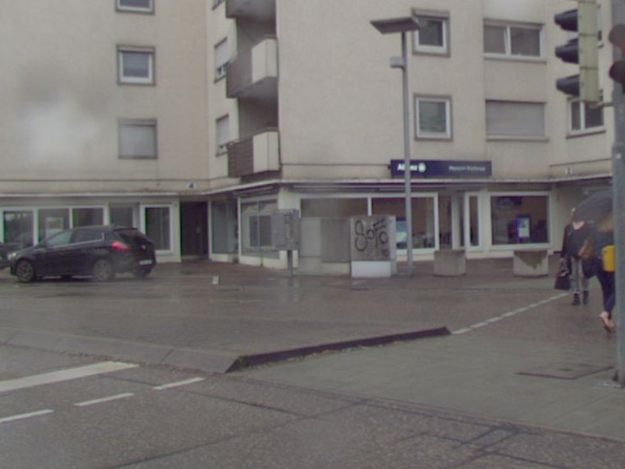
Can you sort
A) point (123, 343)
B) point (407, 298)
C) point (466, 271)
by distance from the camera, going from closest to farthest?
1. point (123, 343)
2. point (407, 298)
3. point (466, 271)

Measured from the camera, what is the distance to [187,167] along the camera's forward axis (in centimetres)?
3498

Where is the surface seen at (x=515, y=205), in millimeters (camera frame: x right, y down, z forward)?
(7683, -1043, 32364)

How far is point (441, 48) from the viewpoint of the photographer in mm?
28651

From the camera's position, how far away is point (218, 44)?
3331cm

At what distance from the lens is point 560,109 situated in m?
29.4

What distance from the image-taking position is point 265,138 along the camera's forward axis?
26.8 meters

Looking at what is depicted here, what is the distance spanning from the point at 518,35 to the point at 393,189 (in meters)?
8.75

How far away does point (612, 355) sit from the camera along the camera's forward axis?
406 inches

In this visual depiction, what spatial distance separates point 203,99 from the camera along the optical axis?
3517 centimetres

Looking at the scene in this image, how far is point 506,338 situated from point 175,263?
25647 millimetres

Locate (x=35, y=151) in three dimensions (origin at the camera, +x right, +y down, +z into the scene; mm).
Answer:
(-10010, -2975, 33011)

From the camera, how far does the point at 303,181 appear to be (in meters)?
27.0

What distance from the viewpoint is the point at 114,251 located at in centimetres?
2363

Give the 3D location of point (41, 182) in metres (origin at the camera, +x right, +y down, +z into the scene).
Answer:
(-9.81, -1.86, 33.11)

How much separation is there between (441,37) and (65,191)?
1501 centimetres

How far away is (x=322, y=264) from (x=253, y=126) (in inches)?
405

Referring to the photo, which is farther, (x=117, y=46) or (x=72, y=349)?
(x=117, y=46)

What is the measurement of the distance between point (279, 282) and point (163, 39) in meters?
15.9

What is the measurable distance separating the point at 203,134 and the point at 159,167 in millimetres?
2155

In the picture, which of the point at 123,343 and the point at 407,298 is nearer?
the point at 123,343

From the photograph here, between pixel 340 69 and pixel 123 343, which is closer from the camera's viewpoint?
pixel 123 343

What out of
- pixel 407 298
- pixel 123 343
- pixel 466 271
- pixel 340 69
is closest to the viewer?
pixel 123 343
